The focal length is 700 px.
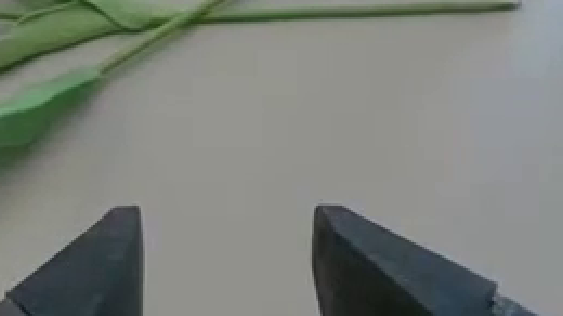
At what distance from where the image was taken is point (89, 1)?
0.949 feet

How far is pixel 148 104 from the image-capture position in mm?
286

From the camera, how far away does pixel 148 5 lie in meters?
0.308

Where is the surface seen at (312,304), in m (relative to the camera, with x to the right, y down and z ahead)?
(0.010, 0.053, 0.265)

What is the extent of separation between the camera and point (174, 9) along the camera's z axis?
31.5 centimetres

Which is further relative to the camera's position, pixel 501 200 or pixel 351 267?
pixel 501 200

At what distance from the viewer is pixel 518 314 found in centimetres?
7.6

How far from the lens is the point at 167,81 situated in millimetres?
295

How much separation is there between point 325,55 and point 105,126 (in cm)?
11.6

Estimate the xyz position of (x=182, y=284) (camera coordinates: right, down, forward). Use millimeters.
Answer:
(-36, 45, 250)

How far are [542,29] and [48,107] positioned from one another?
0.274 m

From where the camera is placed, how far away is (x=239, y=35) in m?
0.323

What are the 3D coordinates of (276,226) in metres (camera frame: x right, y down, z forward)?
(-0.003, 0.026, 0.277)

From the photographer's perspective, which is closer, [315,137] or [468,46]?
[315,137]

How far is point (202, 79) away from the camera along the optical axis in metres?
0.303

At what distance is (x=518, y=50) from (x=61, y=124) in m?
0.241

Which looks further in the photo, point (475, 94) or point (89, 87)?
point (475, 94)

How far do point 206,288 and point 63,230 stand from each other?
0.055 m

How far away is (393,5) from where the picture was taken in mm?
368

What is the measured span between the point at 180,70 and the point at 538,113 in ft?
0.583

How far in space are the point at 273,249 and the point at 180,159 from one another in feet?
0.166

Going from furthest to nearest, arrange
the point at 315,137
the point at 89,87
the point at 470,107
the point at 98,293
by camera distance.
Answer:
the point at 470,107, the point at 315,137, the point at 89,87, the point at 98,293

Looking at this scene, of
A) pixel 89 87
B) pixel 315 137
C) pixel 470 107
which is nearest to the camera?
pixel 89 87
